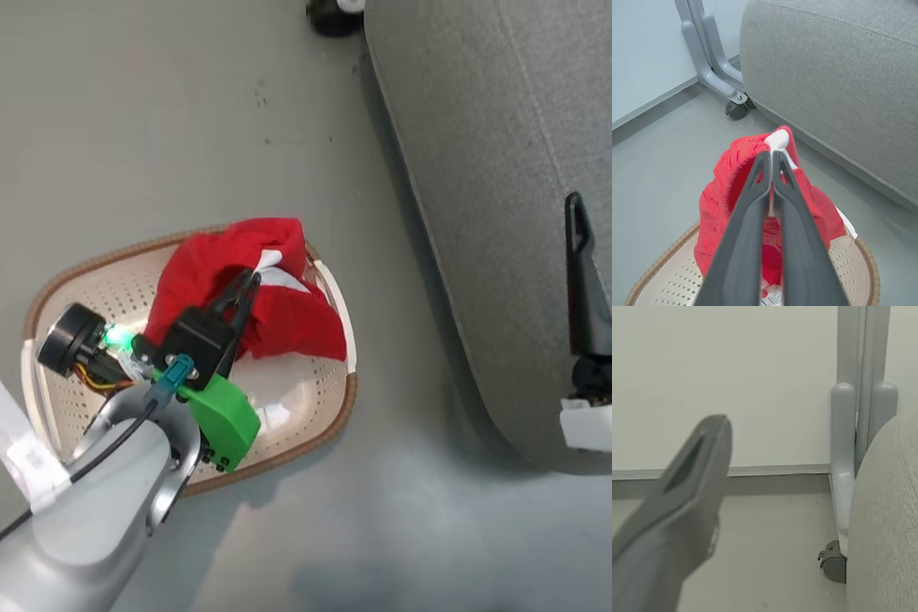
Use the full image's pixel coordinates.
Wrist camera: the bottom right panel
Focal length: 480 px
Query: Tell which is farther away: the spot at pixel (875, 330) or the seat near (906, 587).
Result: That's the spot at pixel (875, 330).
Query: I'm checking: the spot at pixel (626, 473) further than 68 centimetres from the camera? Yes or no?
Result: yes
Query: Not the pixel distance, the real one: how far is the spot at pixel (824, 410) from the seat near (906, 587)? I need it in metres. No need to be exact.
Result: My estimate is 0.47 metres.
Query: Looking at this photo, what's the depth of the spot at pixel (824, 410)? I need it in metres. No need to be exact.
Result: The depth is 0.77 metres.
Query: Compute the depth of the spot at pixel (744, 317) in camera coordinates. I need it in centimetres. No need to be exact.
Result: Estimated at 69 centimetres.
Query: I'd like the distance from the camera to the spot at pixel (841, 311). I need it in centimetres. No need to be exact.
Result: I'd say 68 centimetres.
